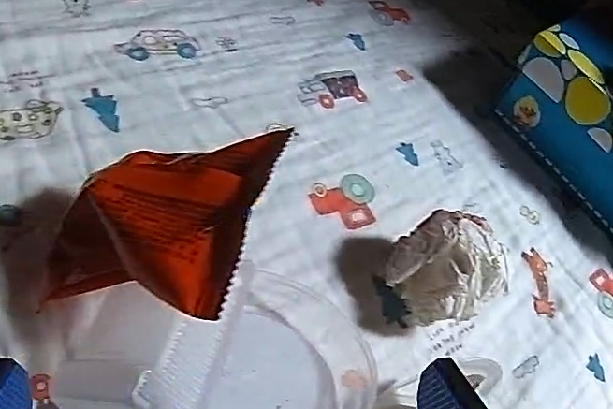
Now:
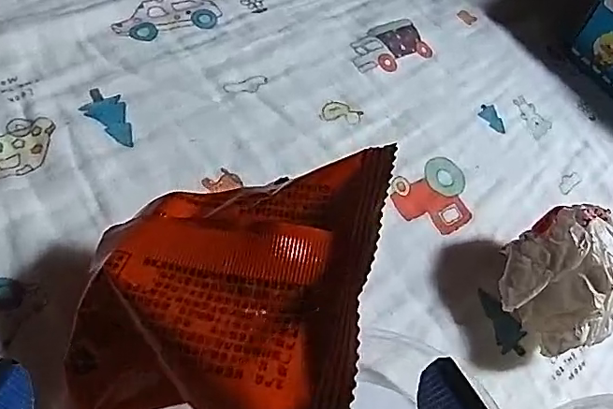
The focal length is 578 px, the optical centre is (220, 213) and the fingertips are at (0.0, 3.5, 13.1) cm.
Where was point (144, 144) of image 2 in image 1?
[126, 132]
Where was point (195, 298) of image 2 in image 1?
[145, 208]
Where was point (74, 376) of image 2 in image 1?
[52, 265]
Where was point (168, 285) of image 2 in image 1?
[128, 200]
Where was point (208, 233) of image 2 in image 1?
[160, 173]
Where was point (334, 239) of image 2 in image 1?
[241, 180]
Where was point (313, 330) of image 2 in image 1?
[219, 232]
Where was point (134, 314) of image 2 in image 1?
[102, 214]
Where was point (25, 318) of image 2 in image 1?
[21, 234]
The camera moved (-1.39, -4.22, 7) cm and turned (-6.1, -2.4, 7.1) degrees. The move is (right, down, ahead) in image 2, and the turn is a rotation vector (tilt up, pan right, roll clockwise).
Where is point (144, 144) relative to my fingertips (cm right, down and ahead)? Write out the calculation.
In image 1: (126, 132)
Lens distortion: small
With the camera's turn undone = (126, 132) rotated by (6.1, 2.4, -7.1) degrees = (136, 80)
Shift in y = 80 - 144 = -64 px
Pixels from centre = 80 - 213 = -133 px
Depth = (focal length × move down - pixels from centre × move ahead) / shift = (578 × (-4.22) - (-133) × 7) / (-64) = (-2439.16 - (-931)) / (-64) = -1508.16 / (-64) = 23.6 cm
Right of the camera = (x - centre x) × depth / focal length = (144 - 220) × 23.6 / 578 = -3.1 cm
Down from the camera = (y - centre y) × depth / focal length = (144 - 213) × 23.6 / 578 = -2.8 cm
Offset = (right, down, depth) - fingertips = (-3.1, -2.8, 23.6) - (0.0, 3.5, 13.1) = (-3.1, -6.3, 10.5) cm
Between the fingers? no
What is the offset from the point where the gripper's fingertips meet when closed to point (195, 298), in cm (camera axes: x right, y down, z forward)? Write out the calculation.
In image 1: (145, 208)
Lens distortion: small
With the camera's turn undone = (145, 208) rotated by (6.1, 2.4, -7.1) degrees = (165, 154)
Shift in y = 154 - 298 = -144 px
Pixels from centre = 154 - 213 = -59 px
Depth = (focal length × move down - pixels from centre × move ahead) / shift = (578 × (-4.22) - (-59) × 7) / (-144) = (-2439.16 - (-413)) / (-144) = -2026.16 / (-144) = 14.1 cm
Right of the camera = (x - centre x) × depth / focal length = (195 - 220) × 14.1 / 578 = -0.6 cm
Down from the camera = (y - centre y) × depth / focal length = (298 - 213) × 14.1 / 578 = 2.1 cm
Offset = (right, down, depth) - fingertips = (-0.6, 2.1, 14.1) - (0.0, 3.5, 13.1) = (-0.6, -1.4, 1.0) cm
Between the fingers? maybe
